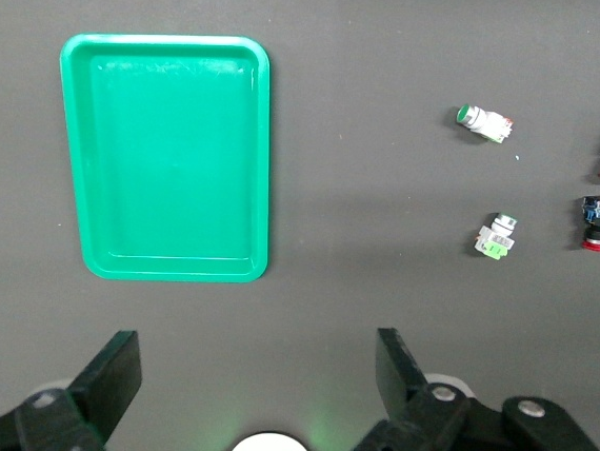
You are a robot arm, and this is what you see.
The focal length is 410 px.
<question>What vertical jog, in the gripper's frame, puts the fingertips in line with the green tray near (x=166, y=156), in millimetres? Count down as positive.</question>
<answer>-91</answer>
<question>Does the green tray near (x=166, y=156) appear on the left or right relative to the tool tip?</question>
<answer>left</answer>
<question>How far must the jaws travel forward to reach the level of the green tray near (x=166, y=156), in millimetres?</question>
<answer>412</answer>
